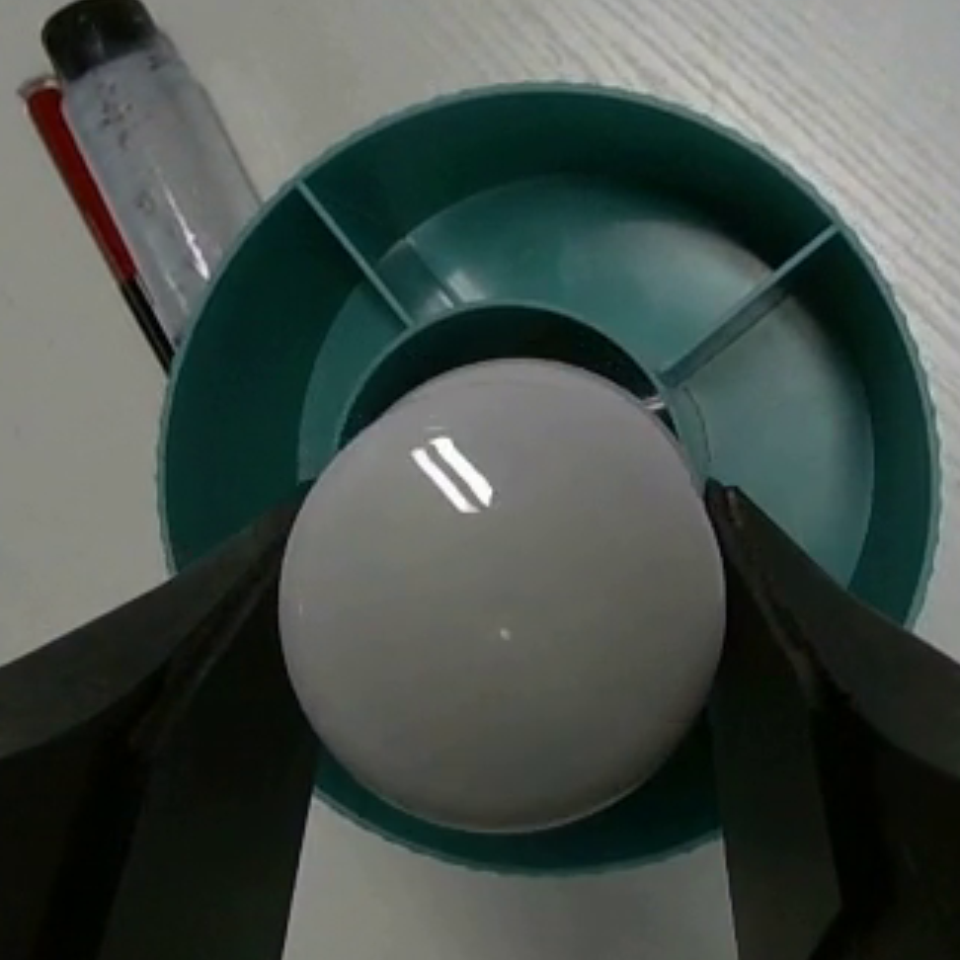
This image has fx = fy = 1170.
Prompt: How far forward until the jaws are level with the round teal plastic holder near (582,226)? Reply in plain English.
Response: 4.9 in ahead.

Prompt: sideways offset the round teal plastic holder vs gripper
Reply in plain English.
Response: That's 0.3 in right.

